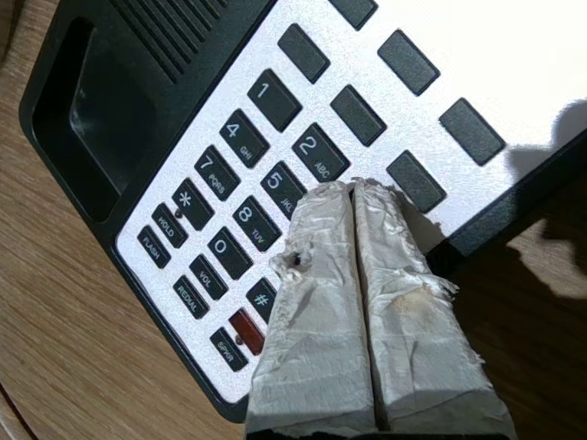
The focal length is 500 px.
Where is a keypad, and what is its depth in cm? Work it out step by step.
Location: (316, 151)
Edges: (302, 135), (337, 176)
Size in pixels = sqrt((337 - 302)**2 + (176 - 135)**2) = 54 px
Actual size ~ 1.4 cm
Depth = focal length * actual size / size in pixels = 500 * 1.4 / 54 = 13.0 cm
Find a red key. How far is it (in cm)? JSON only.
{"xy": [241, 323], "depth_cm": 15.2}
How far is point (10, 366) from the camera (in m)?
0.27
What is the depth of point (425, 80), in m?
0.11
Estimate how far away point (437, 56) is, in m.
0.11
